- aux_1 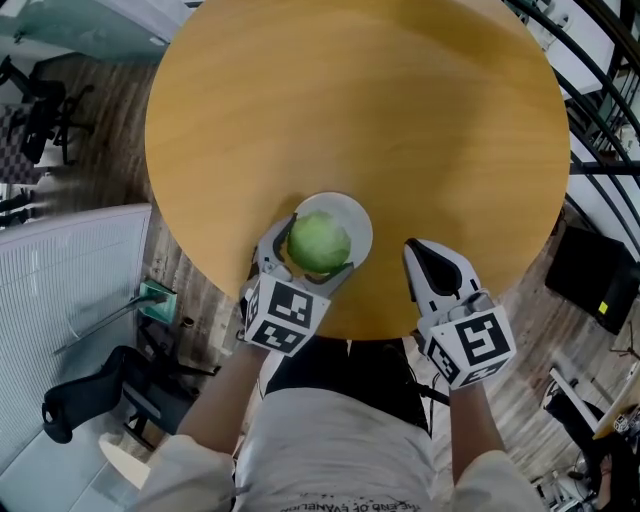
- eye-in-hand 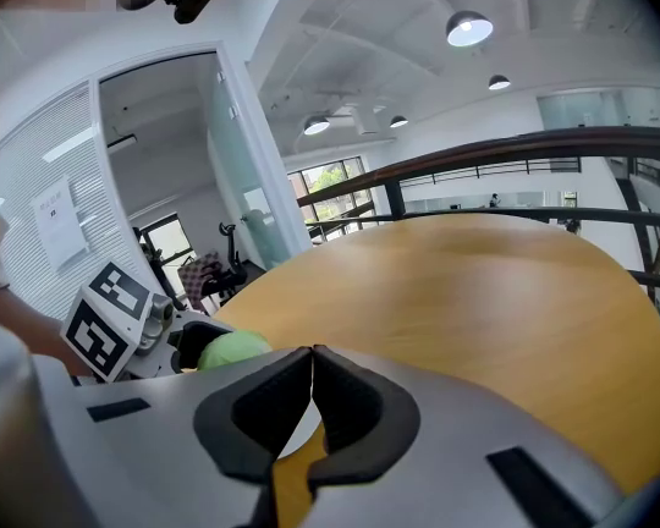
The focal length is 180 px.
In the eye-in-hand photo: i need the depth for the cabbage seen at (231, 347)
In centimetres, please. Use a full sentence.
Relative to the camera, the cabbage seen at (231, 347) sits at a depth of 17.8 centimetres.
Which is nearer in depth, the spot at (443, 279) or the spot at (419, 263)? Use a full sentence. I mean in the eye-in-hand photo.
Between the spot at (443, 279) and the spot at (419, 263), the one that comes first in depth is the spot at (443, 279).
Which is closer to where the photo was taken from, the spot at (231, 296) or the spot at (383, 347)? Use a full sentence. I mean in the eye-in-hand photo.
Of the spot at (231, 296) and the spot at (383, 347), the camera is closer to the spot at (383, 347).
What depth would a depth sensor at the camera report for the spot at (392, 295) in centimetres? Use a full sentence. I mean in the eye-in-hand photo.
From where the picture was taken, the spot at (392, 295) is about 34.7 centimetres away.
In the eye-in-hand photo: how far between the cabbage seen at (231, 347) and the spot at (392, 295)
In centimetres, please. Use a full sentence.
The actual distance between the cabbage seen at (231, 347) and the spot at (392, 295) is close to 28.7 centimetres.
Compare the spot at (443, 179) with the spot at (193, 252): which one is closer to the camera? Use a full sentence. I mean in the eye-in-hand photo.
Comparing the spot at (443, 179) with the spot at (193, 252), the nearer to the camera is the spot at (193, 252).
